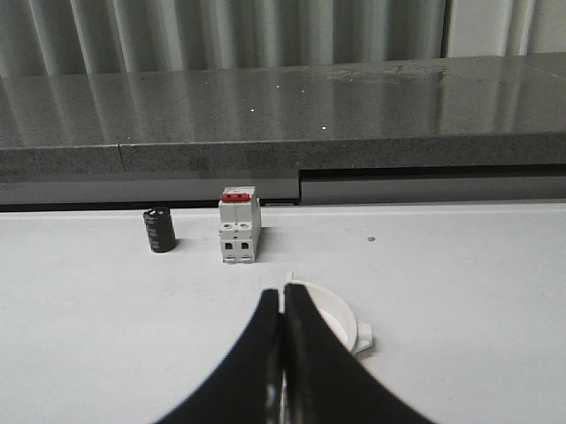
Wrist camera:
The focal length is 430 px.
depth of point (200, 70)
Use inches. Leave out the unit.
42.3
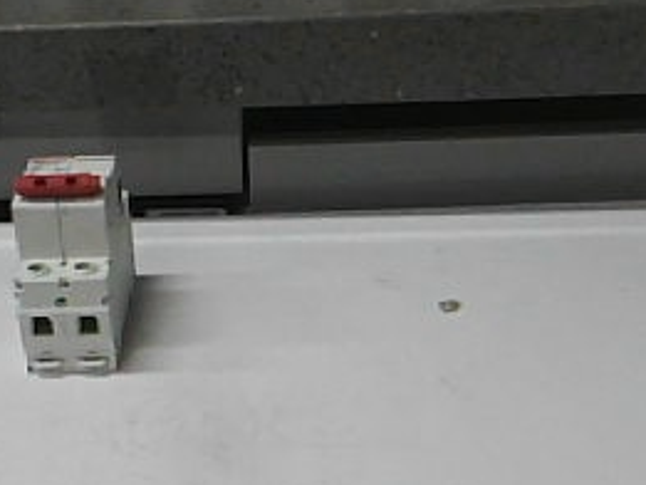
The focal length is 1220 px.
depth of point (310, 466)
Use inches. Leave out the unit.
16.0
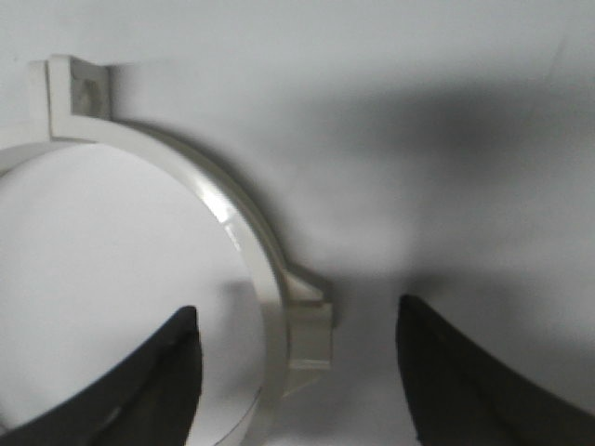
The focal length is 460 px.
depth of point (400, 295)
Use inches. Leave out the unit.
5.2
